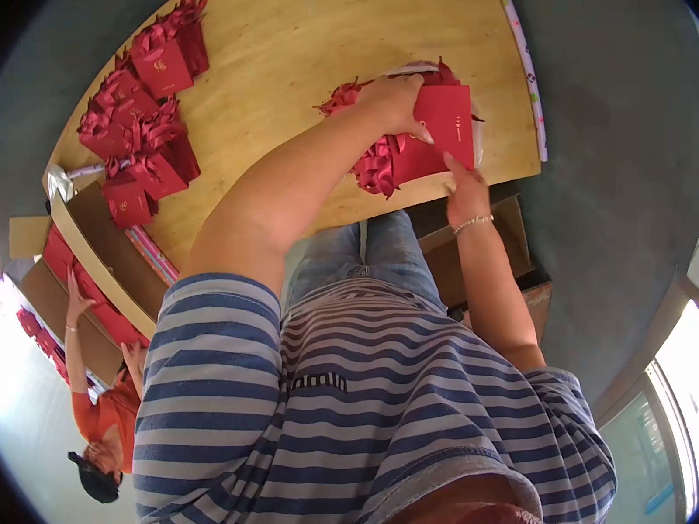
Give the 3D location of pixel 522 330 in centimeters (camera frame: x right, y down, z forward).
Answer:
(23.6, 9.5, 30.5)

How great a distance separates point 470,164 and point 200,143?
0.648 metres

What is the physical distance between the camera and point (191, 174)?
23.36 inches

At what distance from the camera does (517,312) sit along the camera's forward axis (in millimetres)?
310

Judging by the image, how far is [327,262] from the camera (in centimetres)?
59.3

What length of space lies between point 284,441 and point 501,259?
1.089ft

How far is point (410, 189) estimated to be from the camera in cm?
67.0

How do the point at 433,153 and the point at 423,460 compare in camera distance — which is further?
the point at 433,153

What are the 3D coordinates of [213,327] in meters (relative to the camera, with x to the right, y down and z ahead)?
(-0.081, 0.039, 0.142)

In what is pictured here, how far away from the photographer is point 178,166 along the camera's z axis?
54.6 cm

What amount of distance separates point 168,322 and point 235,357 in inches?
2.09

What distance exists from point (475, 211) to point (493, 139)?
39.6 centimetres

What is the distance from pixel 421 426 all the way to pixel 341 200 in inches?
23.81

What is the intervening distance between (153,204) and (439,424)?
892 millimetres

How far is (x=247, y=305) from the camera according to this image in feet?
0.537

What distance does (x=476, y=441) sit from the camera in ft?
0.394

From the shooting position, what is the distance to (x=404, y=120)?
319mm

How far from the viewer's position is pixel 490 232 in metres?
0.324

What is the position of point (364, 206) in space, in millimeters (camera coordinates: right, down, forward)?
(39, -143, 689)
